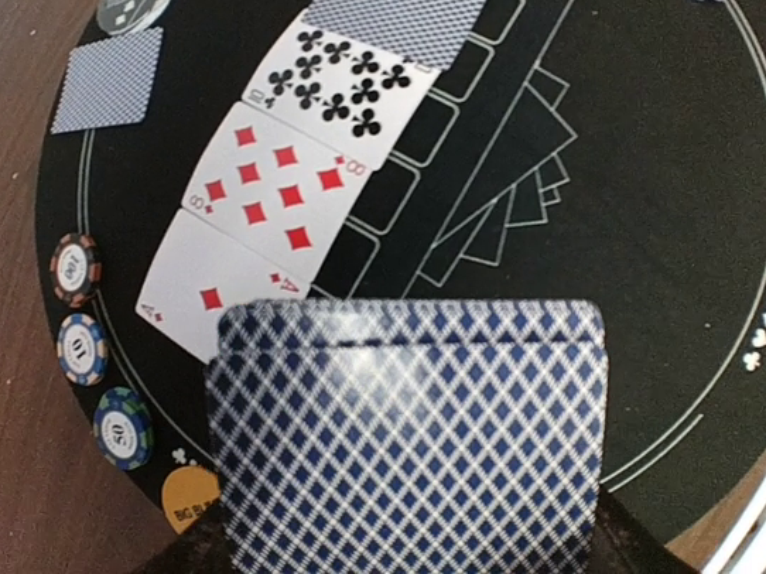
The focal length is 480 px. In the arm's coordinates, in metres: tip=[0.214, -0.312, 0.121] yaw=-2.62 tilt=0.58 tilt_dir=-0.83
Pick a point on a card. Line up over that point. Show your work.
Card: at (202, 273)
Spot straight below the gripper: (415, 495)
Offset right in the picture: about -0.121 m
Offset up in the picture: about 0.057 m
Picture right, in the arm's axes = (cos(yaw), sin(yaw)) = (cos(-2.62), sin(-2.62)) = (-0.867, -0.498)
Picture up, in the arm's axes = (-sin(yaw), cos(yaw)) = (0.498, -0.867)
Move = offset right * picture right + offset up * picture up = -0.121 * (-0.867, -0.498) + 0.057 * (0.498, -0.867) = (0.133, 0.011) m
Goal = tip + move = (0.214, -0.312) + (0.133, 0.011) = (0.347, -0.301) m
Distance to move = sqrt(0.133^2 + 0.011^2) = 0.133 m
Lined up before the move (within 0.02 m)? 0.133 >= 0.02, so no
